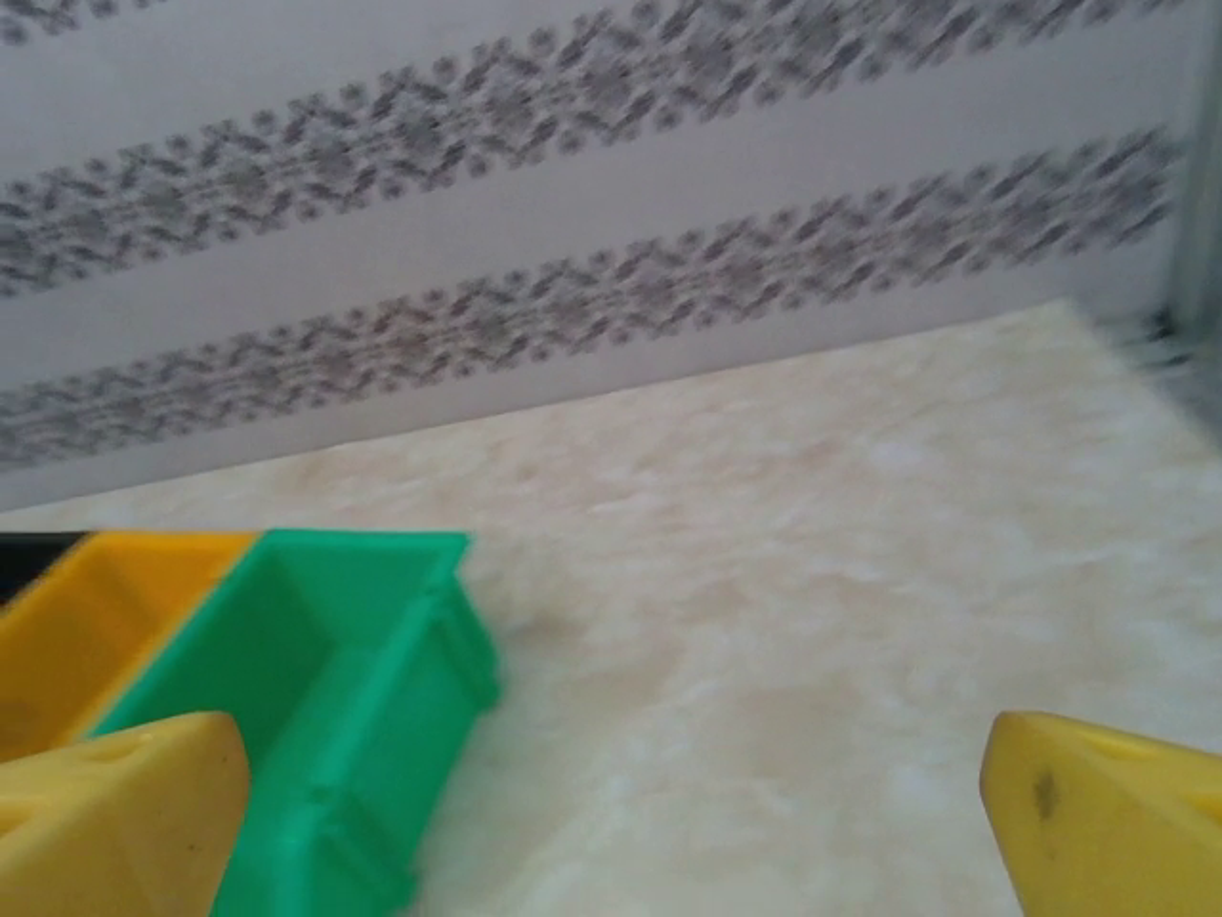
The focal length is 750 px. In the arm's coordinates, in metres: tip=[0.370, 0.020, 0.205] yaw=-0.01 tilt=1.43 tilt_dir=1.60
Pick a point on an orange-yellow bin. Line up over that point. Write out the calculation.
Orange-yellow bin: at (83, 631)
Spot straight below the gripper: below the picture
Offset right in the picture: about -0.299 m
Offset up in the picture: about 0.201 m
Picture right, in the arm's axes = (cos(yaw), sin(yaw)) = (cos(-0.01), sin(-0.01)) = (1.000, -0.010)
Picture up, in the arm's axes = (-sin(yaw), cos(yaw)) = (0.010, 1.000)
Move = offset right * picture right + offset up * picture up = -0.299 * (1.000, -0.010) + 0.201 * (0.010, 1.000) = (-0.297, 0.204) m
Goal = tip + move = (0.370, 0.020) + (-0.297, 0.204) = (0.073, 0.224) m
Length of the move = sqrt((-0.297)^2 + 0.204^2) = 0.360 m
Lined up before the move (within 0.02 m)? 0.360 >= 0.02, so no
